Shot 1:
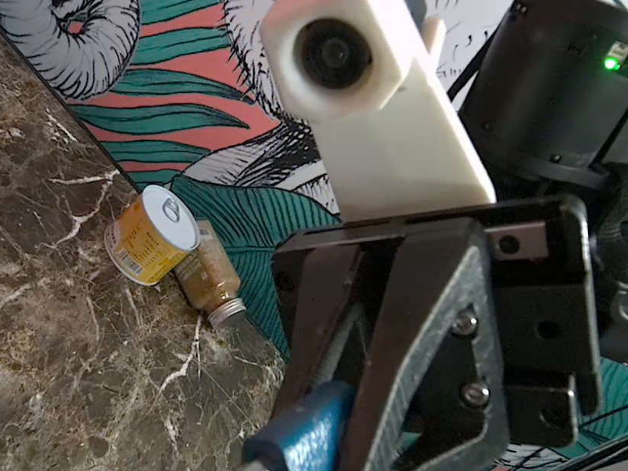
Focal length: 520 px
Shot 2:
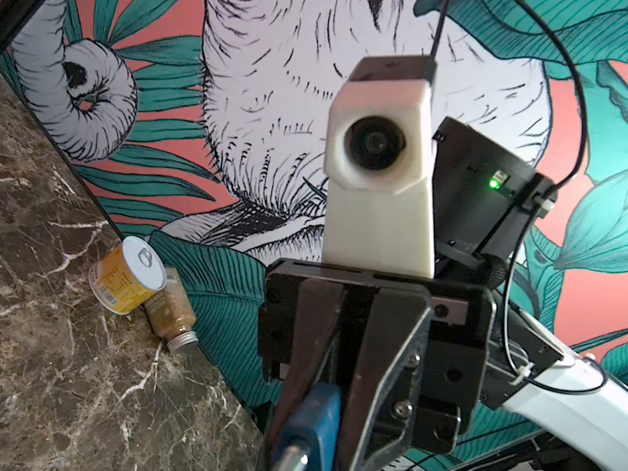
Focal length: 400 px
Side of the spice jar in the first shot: left.
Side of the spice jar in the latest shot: left.
